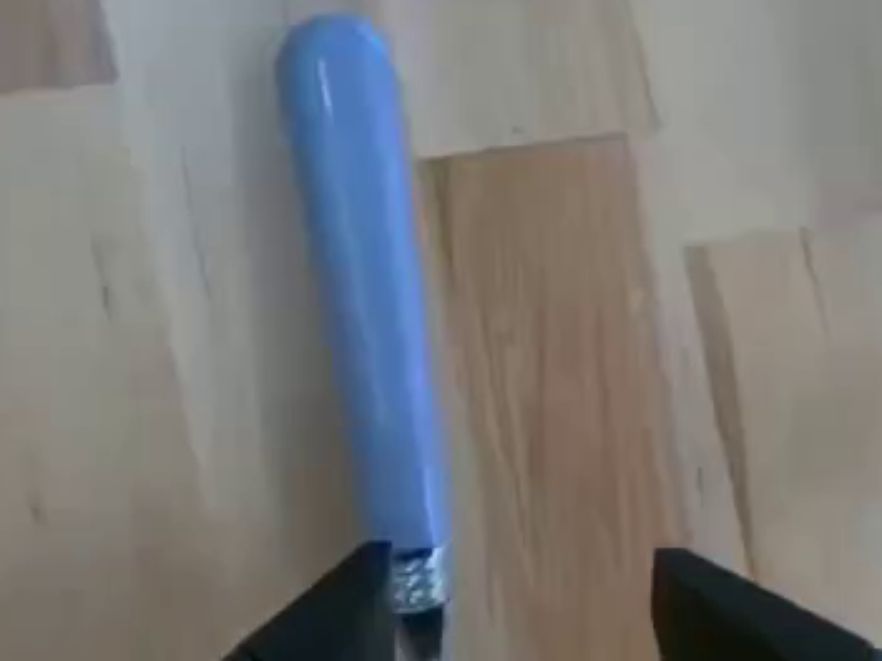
- Give the horizontal offset in the image from the fingertips to the blue-handled spoon at (360, 285). (Unit: centimetres)
- Looks like 2.7 centimetres to the left.
- How far forward is the blue-handled spoon at (360, 285), measured from the fingertips along where the gripper points, in centimetres?
- 2.6 centimetres along the approach axis.
- In the wrist cam view, is the blue-handled spoon at (360, 285) up or down from where the gripper points, and by how much, in centimetres?
- Moving 3.4 centimetres up aligns it.
